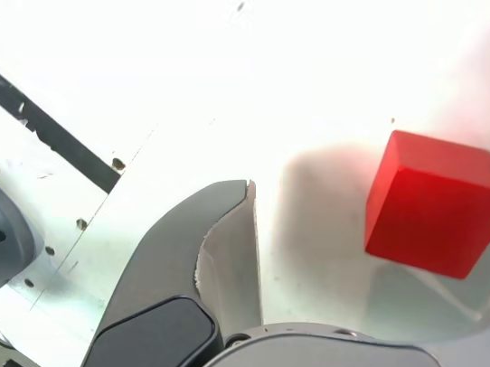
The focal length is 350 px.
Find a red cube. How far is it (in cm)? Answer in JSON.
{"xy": [441, 196], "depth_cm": 12.2}
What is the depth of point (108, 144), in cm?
20.1
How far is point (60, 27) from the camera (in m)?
0.17
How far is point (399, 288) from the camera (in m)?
0.20
